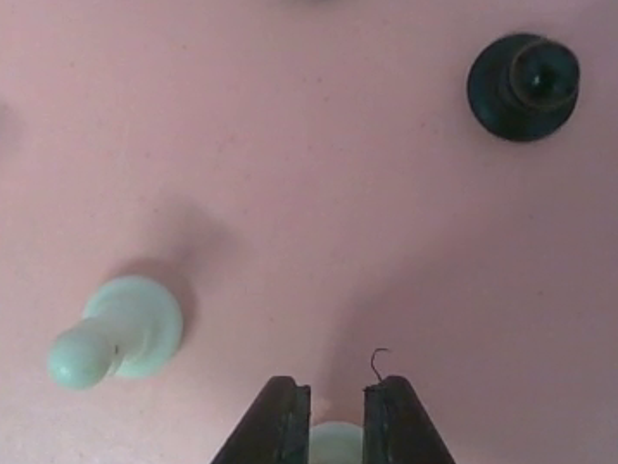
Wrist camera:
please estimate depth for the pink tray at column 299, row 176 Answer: Looks like 0.105 m.
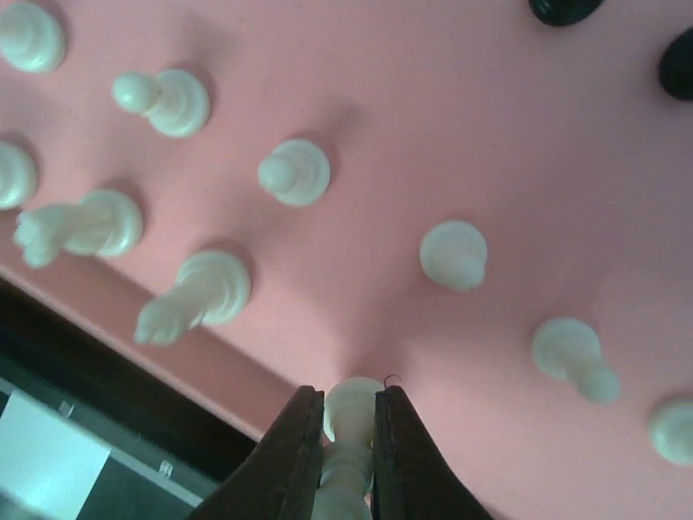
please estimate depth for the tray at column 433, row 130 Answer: Looks like 0.100 m.
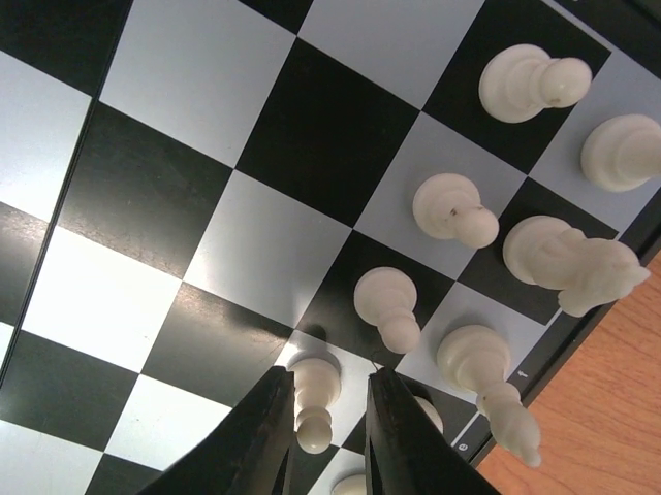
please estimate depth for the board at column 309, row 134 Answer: Looks like 0.092 m.
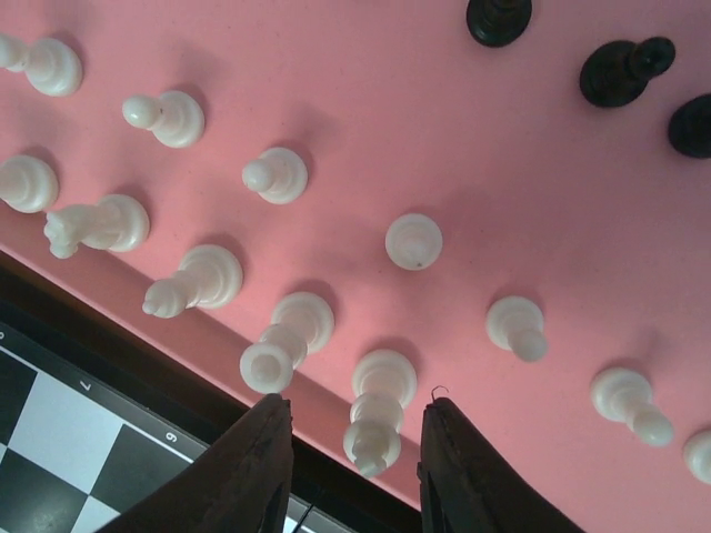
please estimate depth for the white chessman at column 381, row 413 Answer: Looks like 0.105 m.
